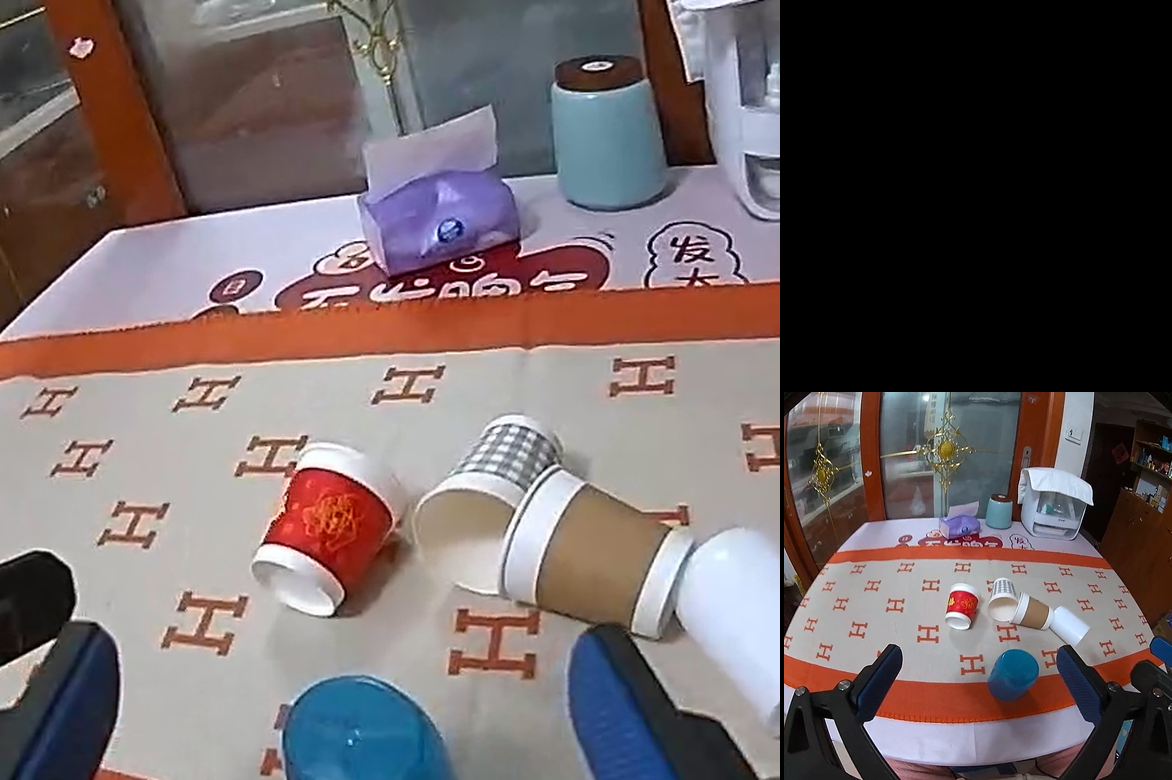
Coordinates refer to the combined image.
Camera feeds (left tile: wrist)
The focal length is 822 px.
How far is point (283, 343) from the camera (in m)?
0.686
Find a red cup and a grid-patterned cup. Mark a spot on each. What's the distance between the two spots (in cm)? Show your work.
Red cup: at (326, 529), depth ≈ 42.4 cm
Grid-patterned cup: at (484, 501), depth ≈ 39.4 cm
Gap in the image plane ≈ 7.9 cm
Depth gap = 42.4 − 39.4 = 3.0 cm
Distance = √(gap in the image plane² + depth gap²) = √(7.9² + 3.0²) = 8.5 cm
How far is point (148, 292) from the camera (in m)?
0.850
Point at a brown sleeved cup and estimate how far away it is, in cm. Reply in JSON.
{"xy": [596, 553], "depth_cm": 36.2}
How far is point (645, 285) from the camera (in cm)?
62.4
